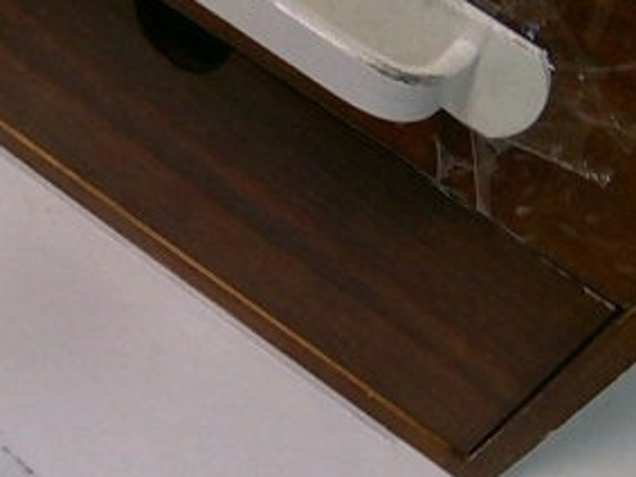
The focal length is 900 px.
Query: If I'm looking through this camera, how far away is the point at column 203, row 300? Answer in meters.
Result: 0.367
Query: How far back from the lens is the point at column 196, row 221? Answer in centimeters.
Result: 34.4
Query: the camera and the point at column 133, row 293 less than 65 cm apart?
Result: Yes.
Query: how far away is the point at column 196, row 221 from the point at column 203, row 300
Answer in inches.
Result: 1.5
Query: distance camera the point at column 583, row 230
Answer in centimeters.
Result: 25.7
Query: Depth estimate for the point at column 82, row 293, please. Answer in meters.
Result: 0.351
